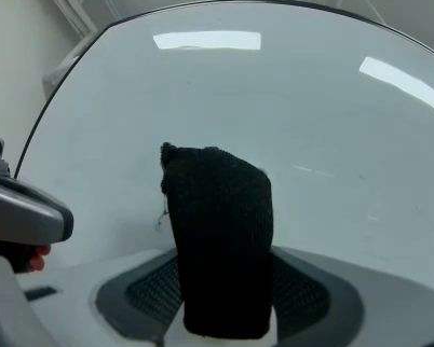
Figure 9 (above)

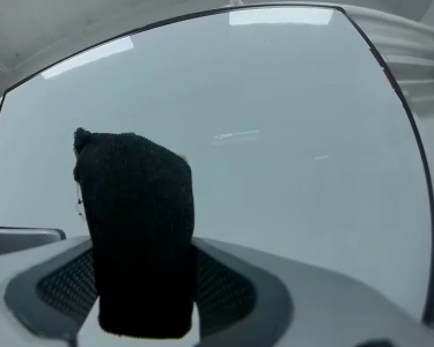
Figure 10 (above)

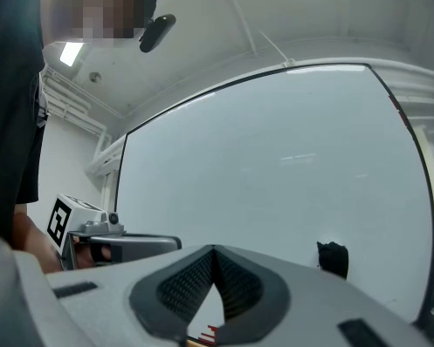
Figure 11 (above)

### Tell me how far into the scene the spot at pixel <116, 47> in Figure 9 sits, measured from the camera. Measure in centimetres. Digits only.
166

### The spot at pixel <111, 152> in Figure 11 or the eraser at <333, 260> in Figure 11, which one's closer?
eraser at <333, 260> in Figure 11

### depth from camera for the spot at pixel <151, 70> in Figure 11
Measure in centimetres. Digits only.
168

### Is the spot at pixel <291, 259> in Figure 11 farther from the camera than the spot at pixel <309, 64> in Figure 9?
No

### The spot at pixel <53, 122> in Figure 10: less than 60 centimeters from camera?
Yes

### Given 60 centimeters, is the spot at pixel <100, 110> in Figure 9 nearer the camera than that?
No

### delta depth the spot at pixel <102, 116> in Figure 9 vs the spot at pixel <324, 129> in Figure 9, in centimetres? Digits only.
44

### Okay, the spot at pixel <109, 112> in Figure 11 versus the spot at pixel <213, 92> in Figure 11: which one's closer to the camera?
spot at pixel <213, 92> in Figure 11

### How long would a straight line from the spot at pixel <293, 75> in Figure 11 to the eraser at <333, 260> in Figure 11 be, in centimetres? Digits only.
56

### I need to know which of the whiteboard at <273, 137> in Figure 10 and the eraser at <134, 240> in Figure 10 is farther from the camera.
whiteboard

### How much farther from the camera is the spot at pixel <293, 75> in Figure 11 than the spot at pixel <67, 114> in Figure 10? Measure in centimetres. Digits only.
7

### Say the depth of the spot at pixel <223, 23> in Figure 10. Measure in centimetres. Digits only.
37

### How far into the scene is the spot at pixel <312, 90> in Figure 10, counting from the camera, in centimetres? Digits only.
34

